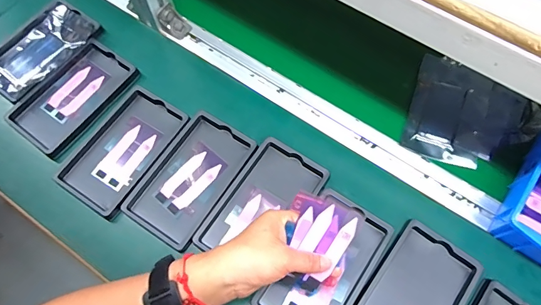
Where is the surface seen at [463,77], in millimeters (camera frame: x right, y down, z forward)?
(261, -101, 528)

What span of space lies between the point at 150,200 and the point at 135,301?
137 mm

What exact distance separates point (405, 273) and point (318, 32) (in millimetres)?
600

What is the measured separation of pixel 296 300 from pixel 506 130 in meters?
0.347

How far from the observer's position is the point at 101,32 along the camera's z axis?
1.867 ft

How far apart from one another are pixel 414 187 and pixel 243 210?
217 mm

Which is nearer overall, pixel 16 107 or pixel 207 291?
pixel 207 291

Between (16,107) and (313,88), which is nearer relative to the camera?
(16,107)

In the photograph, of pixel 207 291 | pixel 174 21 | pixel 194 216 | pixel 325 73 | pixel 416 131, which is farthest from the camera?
pixel 325 73

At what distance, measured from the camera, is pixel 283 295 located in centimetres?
42.8

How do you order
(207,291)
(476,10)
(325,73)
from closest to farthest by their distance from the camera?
(476,10)
(207,291)
(325,73)

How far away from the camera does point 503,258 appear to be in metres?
0.450

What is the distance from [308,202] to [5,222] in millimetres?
1124

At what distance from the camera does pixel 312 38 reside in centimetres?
90.6

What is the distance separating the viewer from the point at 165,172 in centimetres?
48.4

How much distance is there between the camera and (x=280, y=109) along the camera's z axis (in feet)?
1.723

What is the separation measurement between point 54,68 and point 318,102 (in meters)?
0.363

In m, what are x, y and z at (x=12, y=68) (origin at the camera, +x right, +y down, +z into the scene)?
(-0.356, -0.116, 0.544)

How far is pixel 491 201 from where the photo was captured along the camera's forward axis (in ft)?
1.551

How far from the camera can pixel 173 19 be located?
1.853ft

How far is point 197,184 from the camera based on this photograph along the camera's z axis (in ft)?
1.574

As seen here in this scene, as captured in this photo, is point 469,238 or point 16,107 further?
point 16,107

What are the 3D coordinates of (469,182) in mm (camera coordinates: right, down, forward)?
(249, 38, 487)
